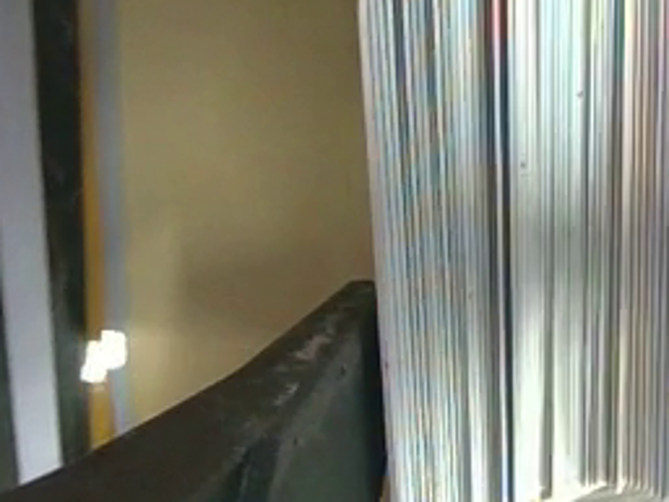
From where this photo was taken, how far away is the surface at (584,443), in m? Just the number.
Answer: 0.153
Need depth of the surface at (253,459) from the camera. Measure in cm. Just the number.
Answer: 9.0
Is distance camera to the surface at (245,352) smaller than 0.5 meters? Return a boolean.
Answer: true
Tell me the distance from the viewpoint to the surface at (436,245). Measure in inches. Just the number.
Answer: 5.5
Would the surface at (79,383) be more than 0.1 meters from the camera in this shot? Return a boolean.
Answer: true
